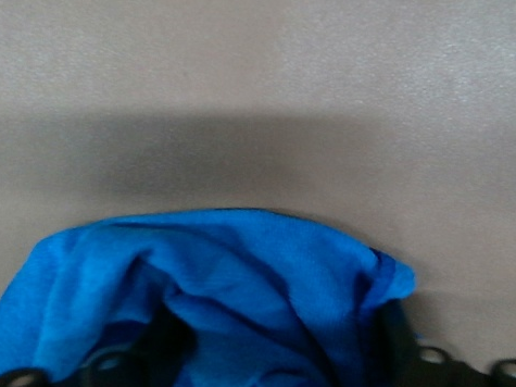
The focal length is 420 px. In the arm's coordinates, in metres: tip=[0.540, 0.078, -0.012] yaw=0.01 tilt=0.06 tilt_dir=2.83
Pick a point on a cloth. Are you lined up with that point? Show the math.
Cloth: at (255, 271)
Where the gripper would land: (283, 311)
Offset right in the image ~ -0.006 m
Offset up in the image ~ 0.026 m
Image right, in the arm's axes = (cos(yaw), sin(yaw)) = (cos(0.01), sin(0.01)) = (1.000, 0.010)
Image up, in the arm's axes = (-sin(yaw), cos(yaw)) = (-0.010, 1.000)
Move = offset right * image right + offset up * image up = -0.006 * (1.000, 0.010) + 0.026 * (-0.010, 1.000) = (-0.006, 0.026) m
Goal = tip + move = (0.540, 0.078) + (-0.006, 0.026) = (0.534, 0.104) m
Distance to move = sqrt((-0.006)**2 + 0.026**2) = 0.027 m
Lined up (within 0.02 m)? 0.027 >= 0.02, so no
